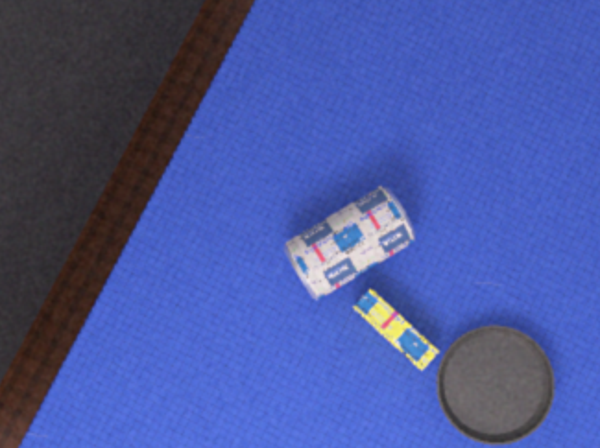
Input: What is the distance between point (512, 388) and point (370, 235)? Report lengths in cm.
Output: About 22.1 cm
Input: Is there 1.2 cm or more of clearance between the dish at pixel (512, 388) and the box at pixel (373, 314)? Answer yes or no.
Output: No
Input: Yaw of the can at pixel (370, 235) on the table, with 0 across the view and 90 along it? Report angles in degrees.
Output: About 31°
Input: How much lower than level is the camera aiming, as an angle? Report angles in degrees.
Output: About 82°
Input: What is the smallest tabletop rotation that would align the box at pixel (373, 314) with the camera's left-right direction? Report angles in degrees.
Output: About 43°
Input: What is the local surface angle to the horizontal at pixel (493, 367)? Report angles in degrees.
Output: About 0°
